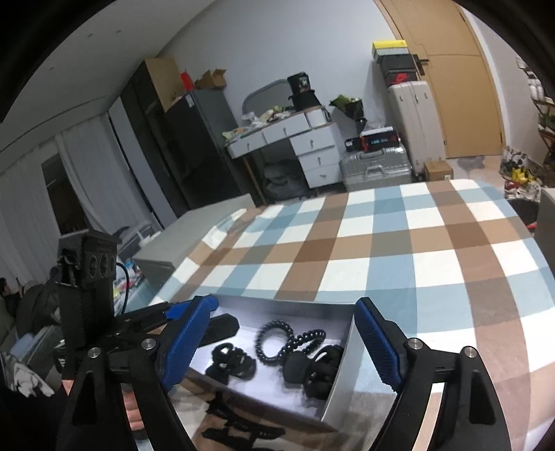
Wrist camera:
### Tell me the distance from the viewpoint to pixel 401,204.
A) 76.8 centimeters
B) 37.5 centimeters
B

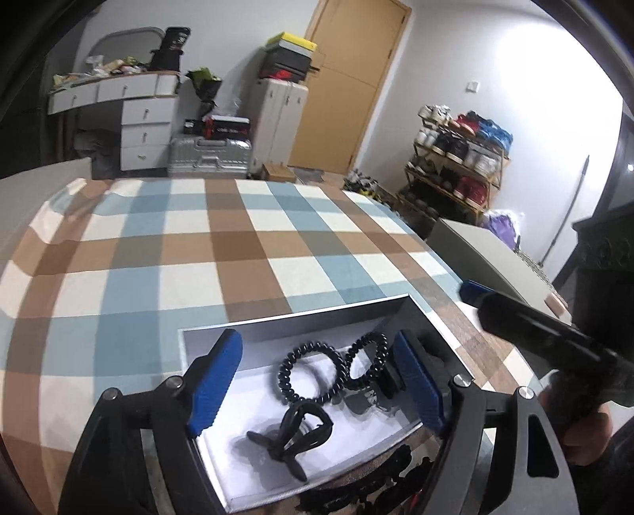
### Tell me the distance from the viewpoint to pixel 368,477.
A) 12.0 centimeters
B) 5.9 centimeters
A

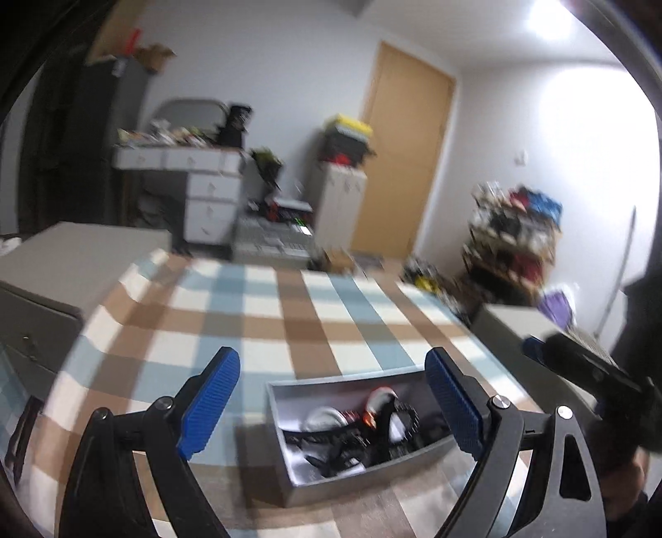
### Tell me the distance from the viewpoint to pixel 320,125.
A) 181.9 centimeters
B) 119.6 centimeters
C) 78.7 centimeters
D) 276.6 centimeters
A

